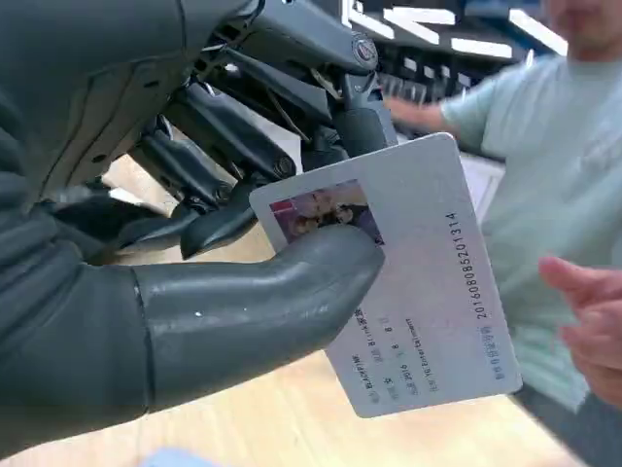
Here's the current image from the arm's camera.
- depth of the surface at column 201, row 409: 0.347 m
- depth of the surface at column 137, row 449: 0.298 m
- depth of the surface at column 252, row 401: 0.371 m
- depth of the surface at column 273, row 399: 0.379 m
